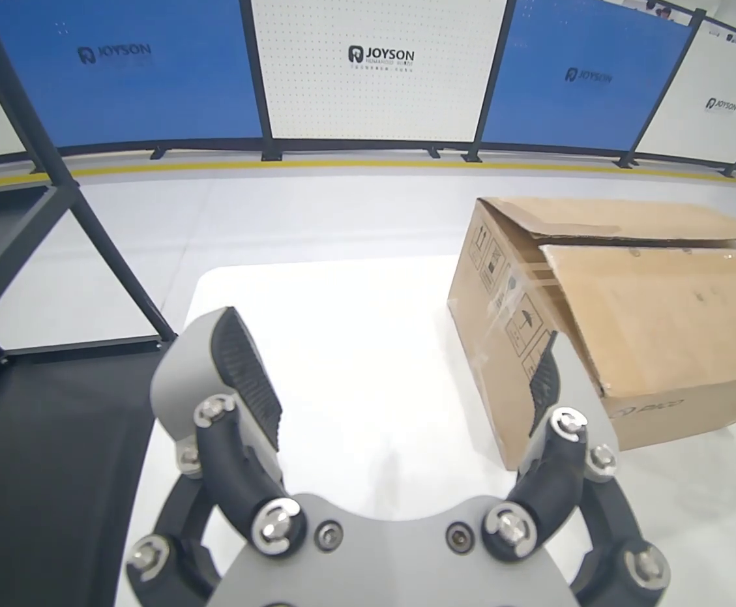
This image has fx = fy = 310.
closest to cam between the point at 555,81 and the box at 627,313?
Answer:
the box at 627,313
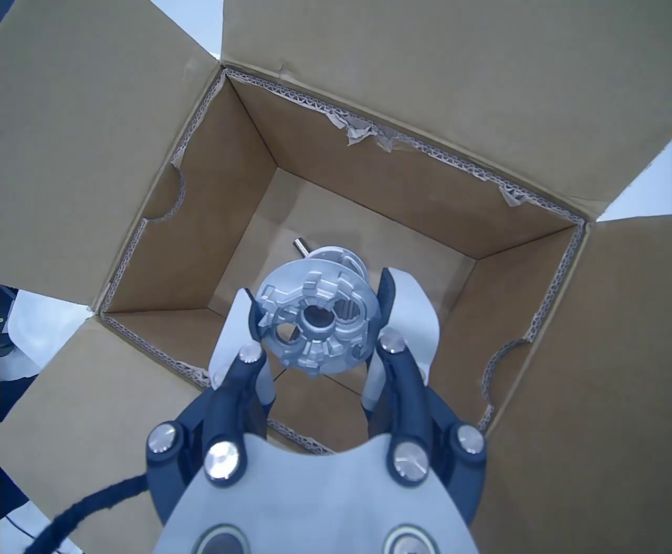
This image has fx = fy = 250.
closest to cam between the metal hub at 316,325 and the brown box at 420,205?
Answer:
the metal hub
